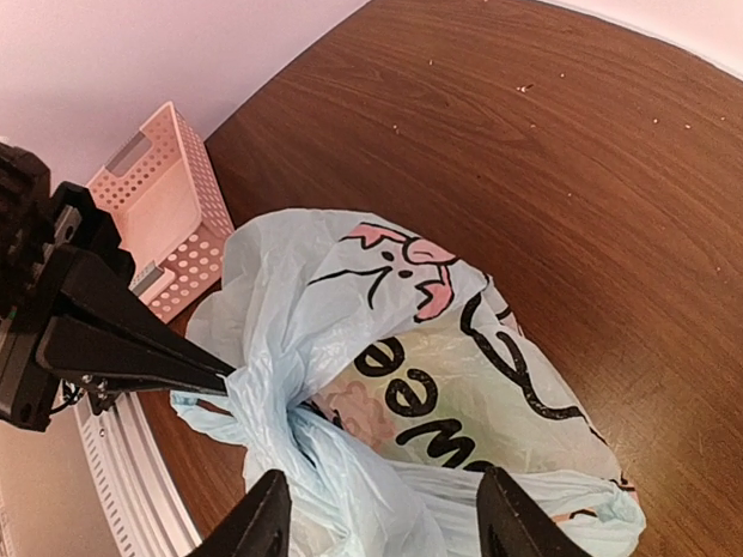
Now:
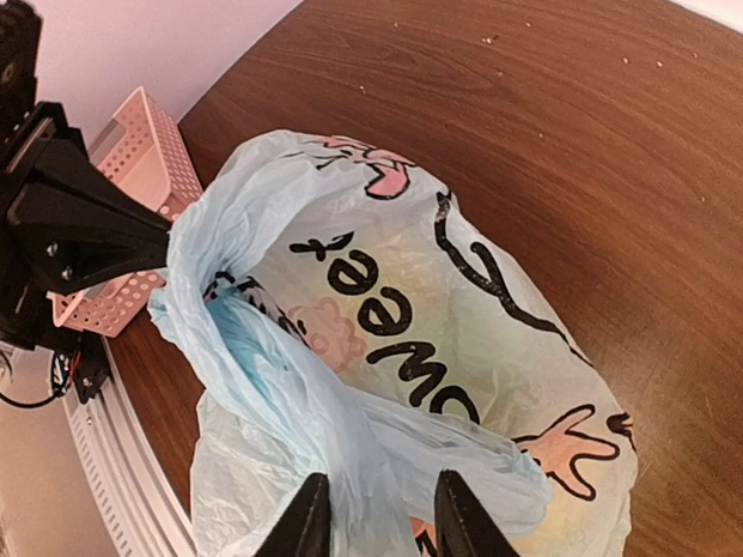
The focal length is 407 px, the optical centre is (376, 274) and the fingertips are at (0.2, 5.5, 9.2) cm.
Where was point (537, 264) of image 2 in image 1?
[558, 325]
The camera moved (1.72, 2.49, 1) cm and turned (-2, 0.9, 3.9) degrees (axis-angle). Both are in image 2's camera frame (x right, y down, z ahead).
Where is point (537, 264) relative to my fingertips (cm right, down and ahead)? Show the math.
Match in image 1: (558, 325)
Lens distortion: too large to triangulate
Depth by eye ~ 26.1 cm
Right of the camera ~ 10.9 cm
Down from the camera ~ -0.7 cm
From the fingertips = (right, down, depth) - fingertips = (10.9, -0.7, 26.1) - (0.2, 5.5, 9.2) = (10.7, -6.2, 16.9) cm
Between the fingers? no
